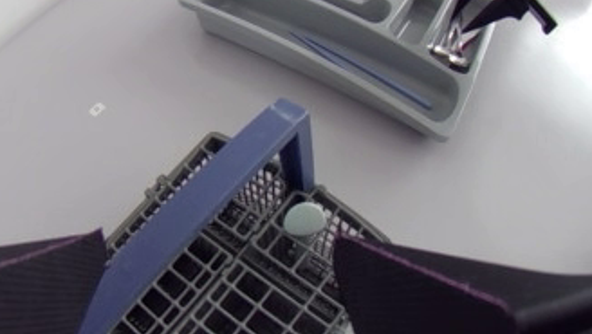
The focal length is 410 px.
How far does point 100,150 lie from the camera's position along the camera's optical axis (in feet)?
1.56

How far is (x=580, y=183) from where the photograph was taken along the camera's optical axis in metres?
0.49

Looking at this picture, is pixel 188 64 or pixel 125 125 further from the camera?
pixel 188 64

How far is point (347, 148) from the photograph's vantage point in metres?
0.50

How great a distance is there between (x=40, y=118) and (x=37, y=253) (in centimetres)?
53.1

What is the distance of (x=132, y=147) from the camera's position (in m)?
0.48

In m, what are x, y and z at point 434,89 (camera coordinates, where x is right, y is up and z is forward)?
(0.188, 0.100, 0.522)

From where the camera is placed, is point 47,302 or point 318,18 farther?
point 318,18

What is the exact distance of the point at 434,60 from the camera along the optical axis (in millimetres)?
504

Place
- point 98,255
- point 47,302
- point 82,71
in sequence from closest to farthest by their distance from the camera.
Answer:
point 47,302 < point 98,255 < point 82,71

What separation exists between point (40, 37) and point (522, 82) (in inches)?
31.16

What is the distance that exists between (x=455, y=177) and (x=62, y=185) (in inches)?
19.33

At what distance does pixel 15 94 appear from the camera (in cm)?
50.8

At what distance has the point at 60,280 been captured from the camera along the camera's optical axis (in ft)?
0.25

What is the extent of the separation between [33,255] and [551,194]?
580 millimetres

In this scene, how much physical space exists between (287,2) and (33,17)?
1.538ft

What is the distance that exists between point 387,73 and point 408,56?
0.130ft

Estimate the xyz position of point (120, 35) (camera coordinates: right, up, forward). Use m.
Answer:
(-0.268, 0.203, 0.566)

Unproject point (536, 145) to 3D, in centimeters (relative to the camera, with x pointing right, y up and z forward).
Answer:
(35.0, 2.4, 51.8)

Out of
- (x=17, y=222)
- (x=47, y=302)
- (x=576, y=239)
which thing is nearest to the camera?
(x=47, y=302)

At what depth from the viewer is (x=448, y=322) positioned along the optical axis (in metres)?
0.06

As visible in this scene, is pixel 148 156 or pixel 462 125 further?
pixel 462 125

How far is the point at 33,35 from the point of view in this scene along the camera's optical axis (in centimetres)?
56.5
